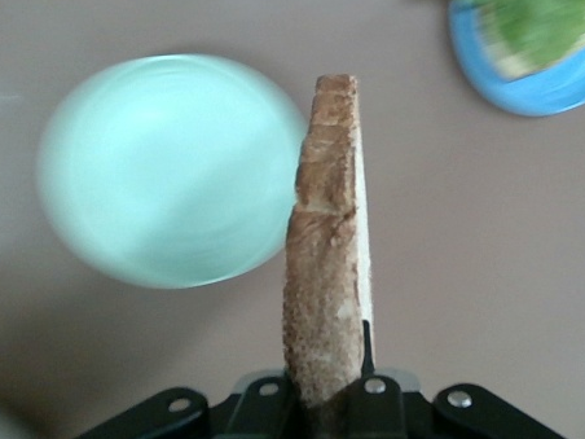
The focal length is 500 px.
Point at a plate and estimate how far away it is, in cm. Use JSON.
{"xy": [170, 153], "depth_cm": 42.7}
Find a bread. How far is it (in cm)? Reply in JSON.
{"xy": [328, 303], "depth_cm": 11.5}
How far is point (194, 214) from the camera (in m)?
0.444
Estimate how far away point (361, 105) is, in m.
0.470
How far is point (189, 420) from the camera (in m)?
0.105
